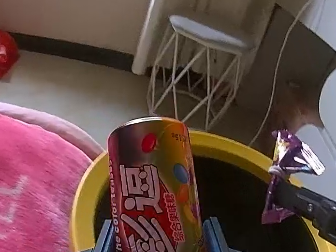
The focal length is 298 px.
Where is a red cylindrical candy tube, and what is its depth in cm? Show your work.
Position in the image: (162, 234)
Edge pixels: (116, 244), (202, 234)
Span in the image = √((202 − 116)² + (244 − 234)²) = 87 px
Real span ≈ 3.1 cm
Depth = focal length × real span ÷ span in the image = 298 × 3.1 ÷ 87 = 10.6 cm
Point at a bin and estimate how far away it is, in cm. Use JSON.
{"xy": [89, 190], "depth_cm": 23.4}
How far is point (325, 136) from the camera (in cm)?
65.9
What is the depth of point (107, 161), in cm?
26.6
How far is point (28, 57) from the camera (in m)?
1.38
